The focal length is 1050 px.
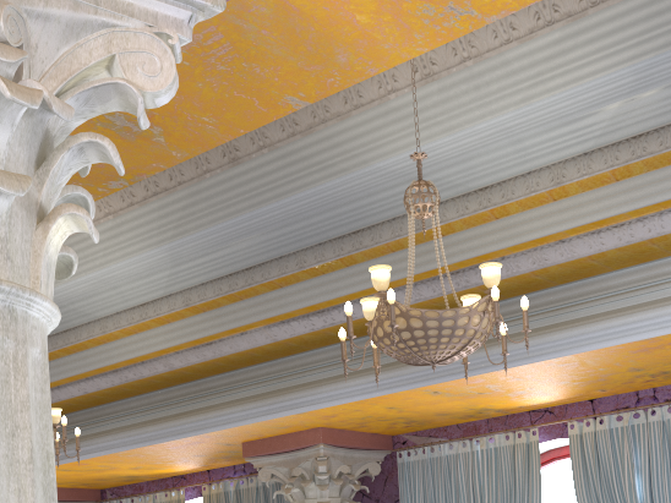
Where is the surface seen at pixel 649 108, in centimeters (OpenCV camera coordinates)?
(182, -81, 632)

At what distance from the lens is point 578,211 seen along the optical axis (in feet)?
22.2

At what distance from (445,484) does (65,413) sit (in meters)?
4.17

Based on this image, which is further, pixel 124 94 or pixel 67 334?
pixel 67 334

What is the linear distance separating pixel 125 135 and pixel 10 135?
54.7 inches

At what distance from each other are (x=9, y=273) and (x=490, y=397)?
6731mm

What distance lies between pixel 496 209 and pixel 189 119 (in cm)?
372

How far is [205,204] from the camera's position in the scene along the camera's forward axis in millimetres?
8105

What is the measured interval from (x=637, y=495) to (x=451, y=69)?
13.0 feet

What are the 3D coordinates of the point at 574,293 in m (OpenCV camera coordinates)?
(1.71, 0.28, 7.60)

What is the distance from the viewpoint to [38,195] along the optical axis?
249cm

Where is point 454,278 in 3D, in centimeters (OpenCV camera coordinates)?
(84, 18, 758)

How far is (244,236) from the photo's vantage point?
327 inches

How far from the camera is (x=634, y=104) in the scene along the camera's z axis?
6.36 metres

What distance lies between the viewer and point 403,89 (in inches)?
271

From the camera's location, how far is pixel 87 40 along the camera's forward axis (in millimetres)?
2561

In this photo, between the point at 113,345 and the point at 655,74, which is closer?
the point at 655,74

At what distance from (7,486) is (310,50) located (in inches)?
63.8

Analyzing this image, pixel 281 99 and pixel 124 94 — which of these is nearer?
pixel 124 94

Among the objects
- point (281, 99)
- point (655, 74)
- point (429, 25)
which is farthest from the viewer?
point (655, 74)

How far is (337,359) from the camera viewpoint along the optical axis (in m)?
8.90

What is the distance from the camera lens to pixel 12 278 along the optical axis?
92.6 inches

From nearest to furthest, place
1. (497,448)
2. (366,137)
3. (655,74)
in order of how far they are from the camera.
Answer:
(655,74)
(366,137)
(497,448)
